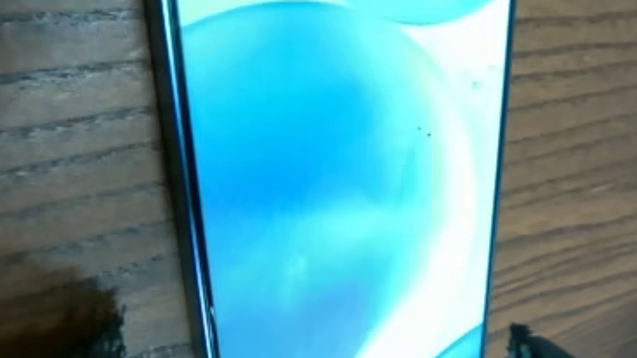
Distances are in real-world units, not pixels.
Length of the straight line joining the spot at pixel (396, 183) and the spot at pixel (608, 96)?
9.2 centimeters
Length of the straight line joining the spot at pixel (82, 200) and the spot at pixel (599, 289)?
18.2 centimeters
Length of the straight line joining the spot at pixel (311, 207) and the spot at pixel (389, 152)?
1.9 centimeters
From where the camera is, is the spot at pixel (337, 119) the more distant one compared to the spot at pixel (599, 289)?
no
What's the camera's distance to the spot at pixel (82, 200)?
8.7 centimeters
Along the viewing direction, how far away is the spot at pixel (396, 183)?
11.3 centimeters
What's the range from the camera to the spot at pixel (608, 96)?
16.6 centimeters
